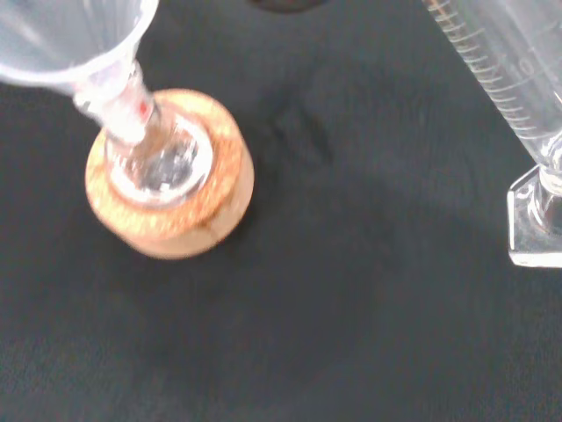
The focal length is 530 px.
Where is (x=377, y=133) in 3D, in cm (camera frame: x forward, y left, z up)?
(28.9, -5.0, 4.2)

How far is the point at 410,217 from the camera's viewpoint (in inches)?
10.54

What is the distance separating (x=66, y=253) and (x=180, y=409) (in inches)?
4.11

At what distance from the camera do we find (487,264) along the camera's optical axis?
0.253 m

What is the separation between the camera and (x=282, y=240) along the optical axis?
272 millimetres

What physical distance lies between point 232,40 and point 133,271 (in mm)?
151

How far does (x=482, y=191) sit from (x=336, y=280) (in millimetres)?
85

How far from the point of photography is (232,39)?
0.329 meters

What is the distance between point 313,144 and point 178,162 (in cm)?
8.1

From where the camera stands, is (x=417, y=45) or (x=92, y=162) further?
(x=417, y=45)

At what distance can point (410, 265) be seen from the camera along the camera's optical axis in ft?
0.847

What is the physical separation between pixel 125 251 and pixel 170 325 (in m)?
0.049

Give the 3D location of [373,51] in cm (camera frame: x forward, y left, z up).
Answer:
(31.0, -5.2, 9.2)

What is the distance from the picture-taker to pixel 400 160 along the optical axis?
281mm

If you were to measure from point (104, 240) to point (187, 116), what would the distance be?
0.085 metres

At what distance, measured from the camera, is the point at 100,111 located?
19.9 cm

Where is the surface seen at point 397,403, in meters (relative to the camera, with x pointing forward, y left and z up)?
(0.234, -0.049, -0.083)

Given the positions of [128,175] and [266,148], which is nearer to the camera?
[128,175]

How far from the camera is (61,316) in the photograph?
0.272 m

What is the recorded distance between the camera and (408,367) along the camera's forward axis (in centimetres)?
23.9

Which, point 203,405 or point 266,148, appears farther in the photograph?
point 266,148
